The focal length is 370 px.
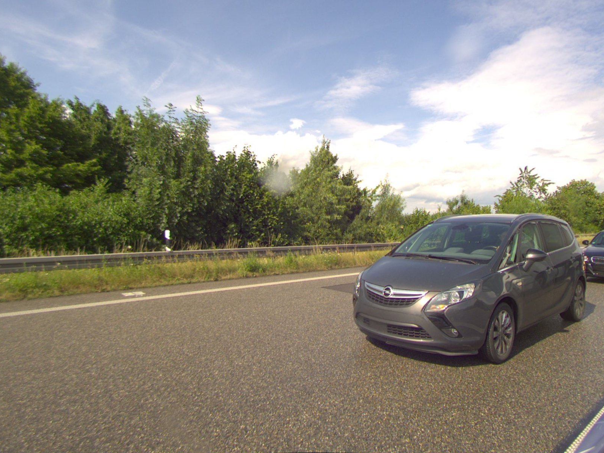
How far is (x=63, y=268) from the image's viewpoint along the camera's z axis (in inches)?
340

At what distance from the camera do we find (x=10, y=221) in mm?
10155

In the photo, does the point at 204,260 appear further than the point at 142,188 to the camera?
No

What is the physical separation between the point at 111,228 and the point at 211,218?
3359 millimetres

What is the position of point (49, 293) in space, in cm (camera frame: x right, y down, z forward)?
(-521, 134, 802)

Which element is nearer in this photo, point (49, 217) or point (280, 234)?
point (49, 217)

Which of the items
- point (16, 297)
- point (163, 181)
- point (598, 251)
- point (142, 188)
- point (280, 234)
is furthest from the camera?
point (280, 234)

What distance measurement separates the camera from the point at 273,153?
20.3 meters

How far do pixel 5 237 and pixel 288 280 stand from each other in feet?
25.2

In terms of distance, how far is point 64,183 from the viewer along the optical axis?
17188 mm

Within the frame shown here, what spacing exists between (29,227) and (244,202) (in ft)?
22.0

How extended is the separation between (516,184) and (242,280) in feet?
155

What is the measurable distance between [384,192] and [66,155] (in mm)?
16958

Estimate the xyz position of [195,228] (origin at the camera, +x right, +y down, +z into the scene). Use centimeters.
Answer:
(-364, 6, 1307)

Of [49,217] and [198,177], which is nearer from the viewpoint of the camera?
[49,217]

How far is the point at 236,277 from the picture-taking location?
10494 millimetres

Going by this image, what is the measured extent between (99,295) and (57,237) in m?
3.87

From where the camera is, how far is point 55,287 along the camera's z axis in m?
8.21

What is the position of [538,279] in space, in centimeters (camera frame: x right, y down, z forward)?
(293, 63, 452)

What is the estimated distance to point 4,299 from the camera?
7.59 meters

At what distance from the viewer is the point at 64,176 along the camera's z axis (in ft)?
49.7

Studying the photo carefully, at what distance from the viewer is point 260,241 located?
1503 cm

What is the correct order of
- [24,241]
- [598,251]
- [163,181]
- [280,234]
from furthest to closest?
[280,234] > [163,181] > [24,241] > [598,251]
